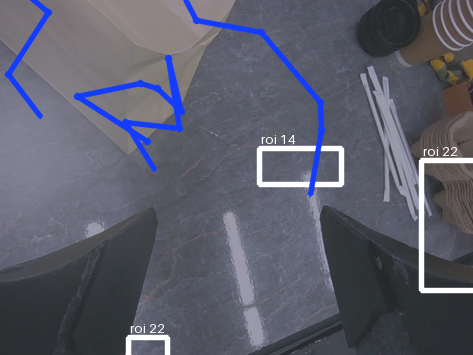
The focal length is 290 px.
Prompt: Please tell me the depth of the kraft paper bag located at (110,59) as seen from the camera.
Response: 14.9 centimetres.

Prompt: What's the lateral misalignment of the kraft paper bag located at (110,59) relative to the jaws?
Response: Left: 6.6 centimetres.

